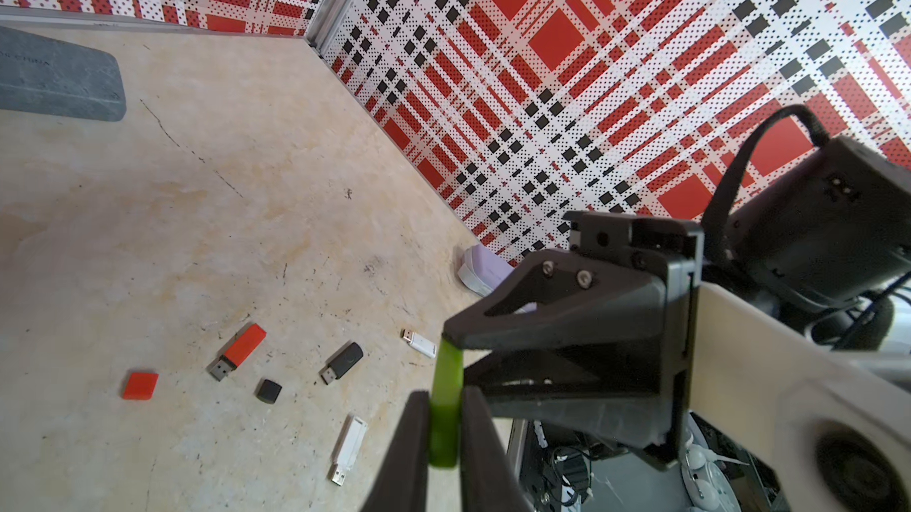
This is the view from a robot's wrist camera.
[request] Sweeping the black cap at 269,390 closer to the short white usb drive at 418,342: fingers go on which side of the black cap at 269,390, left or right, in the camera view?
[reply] Left.
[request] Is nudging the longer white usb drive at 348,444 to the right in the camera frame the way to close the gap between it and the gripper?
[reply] Yes.
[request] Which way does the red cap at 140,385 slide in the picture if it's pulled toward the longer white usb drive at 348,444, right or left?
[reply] Right.
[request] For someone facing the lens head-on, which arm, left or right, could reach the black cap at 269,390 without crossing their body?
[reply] Right.
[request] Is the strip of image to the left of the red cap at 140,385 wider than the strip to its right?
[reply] No.
